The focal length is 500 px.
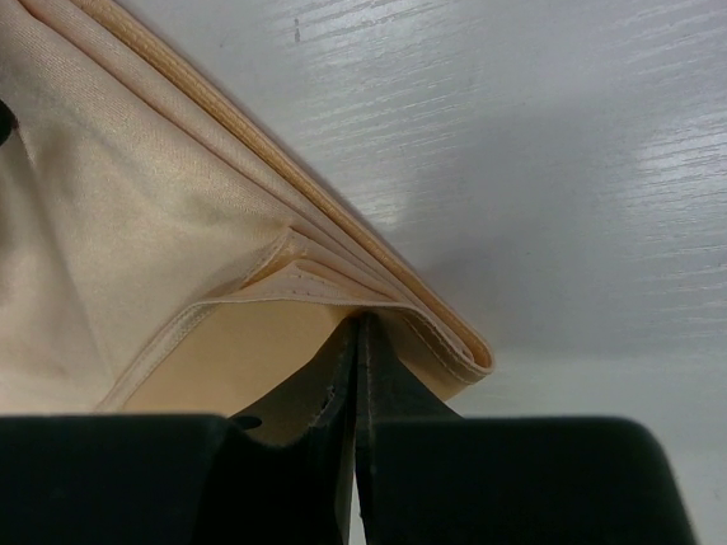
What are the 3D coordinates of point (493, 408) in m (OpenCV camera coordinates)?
(0.040, 0.042, 0.155)

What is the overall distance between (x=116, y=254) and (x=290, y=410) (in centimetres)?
10.9

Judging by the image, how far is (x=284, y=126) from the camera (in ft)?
0.424

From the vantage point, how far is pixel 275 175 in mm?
135

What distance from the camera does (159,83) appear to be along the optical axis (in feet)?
0.426

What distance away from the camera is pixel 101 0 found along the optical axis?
12.4 cm

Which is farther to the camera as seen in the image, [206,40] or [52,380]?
[52,380]

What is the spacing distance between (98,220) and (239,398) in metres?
0.076

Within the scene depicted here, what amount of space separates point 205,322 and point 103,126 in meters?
0.066

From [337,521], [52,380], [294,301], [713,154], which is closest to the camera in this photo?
[337,521]

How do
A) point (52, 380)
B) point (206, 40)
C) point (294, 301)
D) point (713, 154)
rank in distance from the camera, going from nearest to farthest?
point (713, 154)
point (206, 40)
point (294, 301)
point (52, 380)

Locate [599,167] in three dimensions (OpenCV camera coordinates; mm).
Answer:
(53, -24, 111)

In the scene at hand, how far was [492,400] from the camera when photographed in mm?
153

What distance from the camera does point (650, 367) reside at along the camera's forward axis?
0.133m

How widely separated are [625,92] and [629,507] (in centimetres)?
9.8

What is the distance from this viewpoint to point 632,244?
4.64 inches

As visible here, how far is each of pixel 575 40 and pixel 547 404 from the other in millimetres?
100

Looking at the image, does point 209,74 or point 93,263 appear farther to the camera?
point 93,263

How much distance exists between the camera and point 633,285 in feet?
0.403

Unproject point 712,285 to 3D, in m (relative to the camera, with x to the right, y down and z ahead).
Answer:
(0.084, 0.003, 0.117)

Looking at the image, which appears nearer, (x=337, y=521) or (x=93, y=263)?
(x=337, y=521)

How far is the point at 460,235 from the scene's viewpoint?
130 millimetres

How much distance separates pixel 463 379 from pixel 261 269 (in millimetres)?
67
